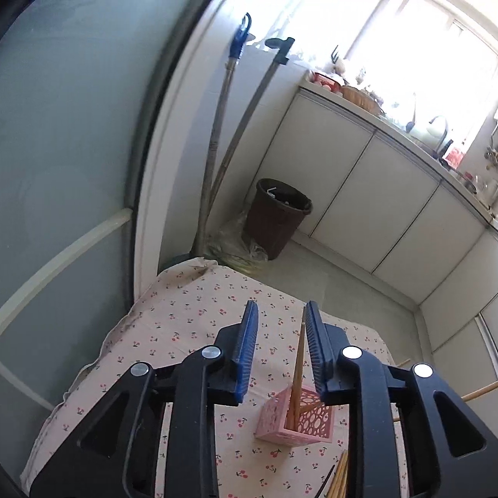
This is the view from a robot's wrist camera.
Before I do anything, I need to know how wide the dark bin is. (Unit: cm) Round it. Just the number.
Answer: 21
Tell me the distance between the camera and the dark bin. (Unit: cm) Round it. Just the number.
Answer: 93
What's the distance between the cherry-print cloth near 199,296 and the dark bin near 273,218, in cm? Round it. Just the number.
Answer: 54
